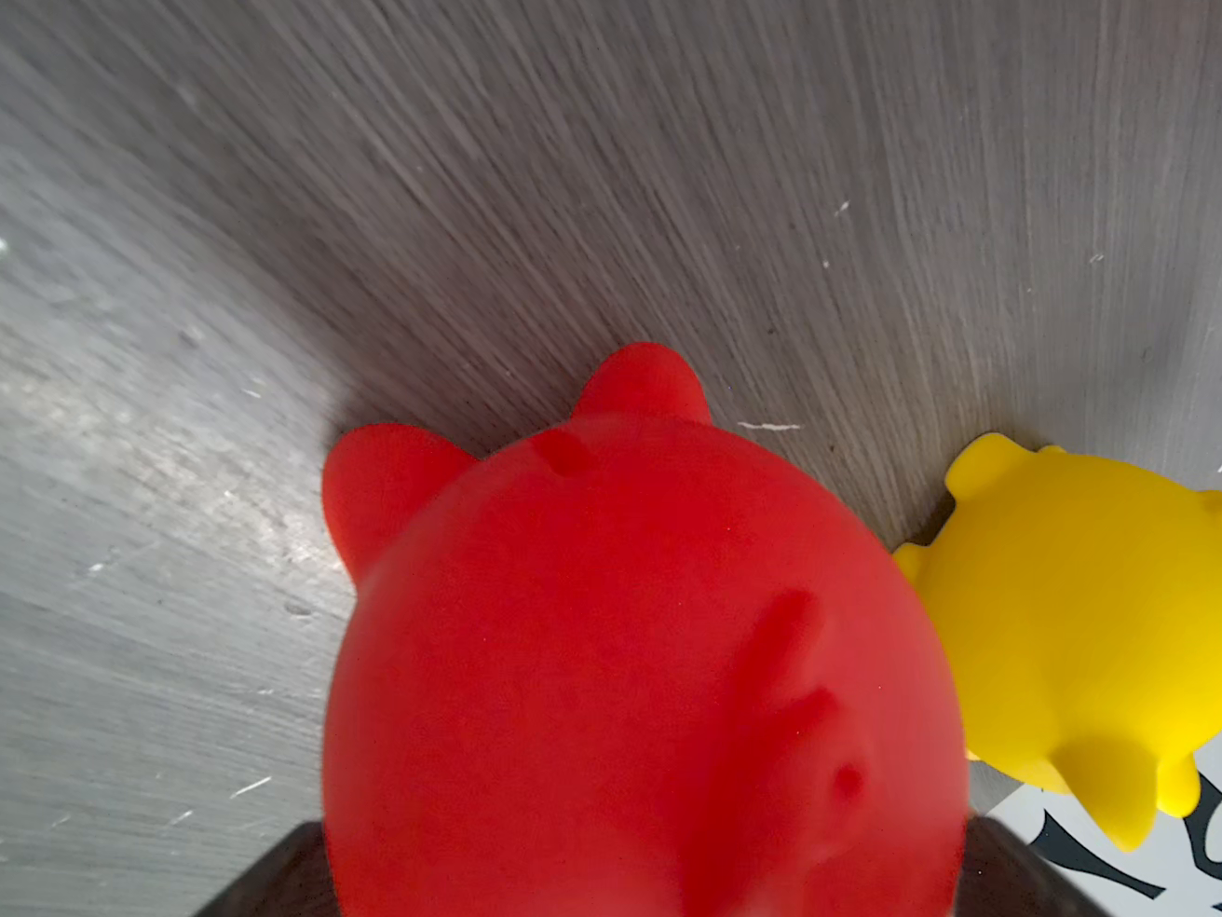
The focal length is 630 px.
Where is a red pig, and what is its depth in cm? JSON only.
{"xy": [645, 746], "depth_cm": 7.1}
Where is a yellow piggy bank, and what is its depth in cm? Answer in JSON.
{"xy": [1093, 580], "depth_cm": 18.9}
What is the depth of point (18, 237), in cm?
8.9
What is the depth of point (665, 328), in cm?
14.4
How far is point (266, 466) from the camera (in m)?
0.123
